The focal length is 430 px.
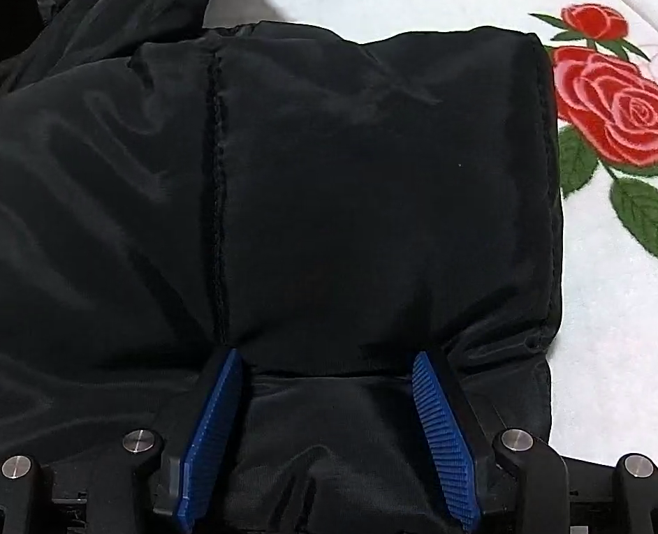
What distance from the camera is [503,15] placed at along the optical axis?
222 millimetres

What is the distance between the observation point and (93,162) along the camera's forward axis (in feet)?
0.350

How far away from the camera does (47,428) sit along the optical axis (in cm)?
9.9

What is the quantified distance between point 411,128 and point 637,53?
0.201 metres

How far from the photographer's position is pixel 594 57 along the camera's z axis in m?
0.188

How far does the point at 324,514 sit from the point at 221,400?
0.141ft

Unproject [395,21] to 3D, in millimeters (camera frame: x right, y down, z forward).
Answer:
(41, -151, 232)

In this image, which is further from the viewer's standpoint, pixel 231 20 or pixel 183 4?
pixel 231 20

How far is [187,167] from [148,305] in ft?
0.130

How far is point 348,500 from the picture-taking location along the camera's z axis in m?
0.104

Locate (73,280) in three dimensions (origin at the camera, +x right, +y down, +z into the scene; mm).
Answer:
(-70, 4, 104)

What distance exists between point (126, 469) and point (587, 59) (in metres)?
0.266

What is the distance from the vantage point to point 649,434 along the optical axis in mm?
101

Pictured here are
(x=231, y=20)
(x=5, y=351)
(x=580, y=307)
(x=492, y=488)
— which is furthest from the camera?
(x=231, y=20)

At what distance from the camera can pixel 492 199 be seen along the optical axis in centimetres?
10.5

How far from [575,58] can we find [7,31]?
325mm

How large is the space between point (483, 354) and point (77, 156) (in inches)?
5.12

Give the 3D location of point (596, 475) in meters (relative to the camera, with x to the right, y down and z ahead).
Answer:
(0.053, 0.042, 0.066)

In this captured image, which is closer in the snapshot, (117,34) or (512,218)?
(512,218)

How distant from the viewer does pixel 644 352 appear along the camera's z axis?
0.115m

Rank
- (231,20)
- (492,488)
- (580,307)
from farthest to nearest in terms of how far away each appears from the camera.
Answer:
(231,20)
(580,307)
(492,488)

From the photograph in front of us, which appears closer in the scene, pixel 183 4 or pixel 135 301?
pixel 135 301

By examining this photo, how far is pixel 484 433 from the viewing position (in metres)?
0.081
